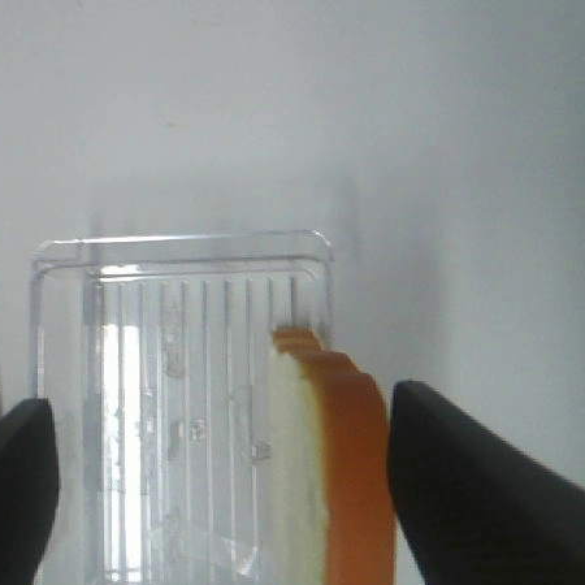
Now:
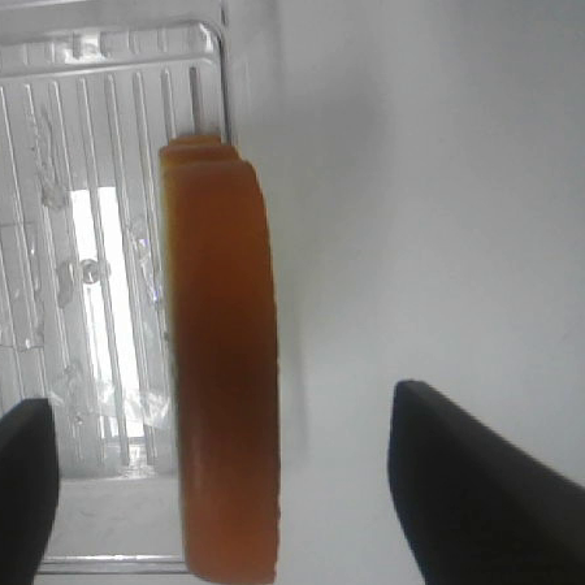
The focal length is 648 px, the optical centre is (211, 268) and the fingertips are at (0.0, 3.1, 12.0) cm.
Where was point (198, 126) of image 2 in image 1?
[293, 319]
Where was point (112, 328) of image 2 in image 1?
[210, 481]
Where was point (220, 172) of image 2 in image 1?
[351, 381]
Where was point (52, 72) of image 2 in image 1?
[184, 274]
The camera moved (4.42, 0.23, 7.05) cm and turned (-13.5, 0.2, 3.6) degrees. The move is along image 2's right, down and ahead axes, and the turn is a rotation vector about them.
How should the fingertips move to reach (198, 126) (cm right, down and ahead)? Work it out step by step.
Match in image 1: (293, 319)
Lens distortion: small
Corrected for the turn = (293, 319) rotated by (13.5, -0.2, -3.6) degrees = (290, 160)
Parallax in x = 290 − 198 = 92 px
Pixels from centre = 290 − 211 = 79 px
Depth = (focal length × move right − pixels from centre × move ahead) ÷ parallax = (648 × 4.42 − 79 × 7.05) ÷ 92 = (2864.16 − 556.95) ÷ 92 = 2307.21 ÷ 92 = 25.1 cm
Right of the camera = (x − centre x) × depth ÷ focal length = (198 − 211) × 25.1 ÷ 648 = -0.5 cm
Down from the camera = (y − centre y) × depth ÷ focal length = (126 − 268) × 25.1 ÷ 648 = -5.5 cm
From the fingertips = (right, down, depth) − fingertips = (-0.5, -5.5, 25.1) − (0.0, 3.1, 12.0) = (-0.5, -8.6, 13.1) cm
Would closing now pinch that exact spot? no
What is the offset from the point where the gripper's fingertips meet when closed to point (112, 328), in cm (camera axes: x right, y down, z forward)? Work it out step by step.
Match in image 1: (210, 481)
Lens distortion: small
Corrected for the turn = (210, 481) rotated by (13.5, -0.2, -3.6) degrees = (216, 321)
Parallax in x = 216 − 112 = 104 px
Pixels from centre = 216 − 211 = 5 px
Depth = (focal length × move right − pixels from centre × move ahead) ÷ parallax = (648 × 4.42 − 5 × 7.05) ÷ 104 = (2864.16 − 35.25) ÷ 104 = 2828.91 ÷ 104 = 27.2 cm
Right of the camera = (x − centre x) × depth ÷ focal length = (112 − 211) × 27.2 ÷ 648 = -4.2 cm
Down from the camera = (y − centre y) × depth ÷ focal length = (328 − 268) × 27.2 ÷ 648 = 2.5 cm
From the fingertips = (right, down, depth) − fingertips = (-4.2, 2.5, 27.2) − (0.0, 3.1, 12.0) = (-4.2, -0.6, 15.2) cm
Would closing now pinch that exact spot? no
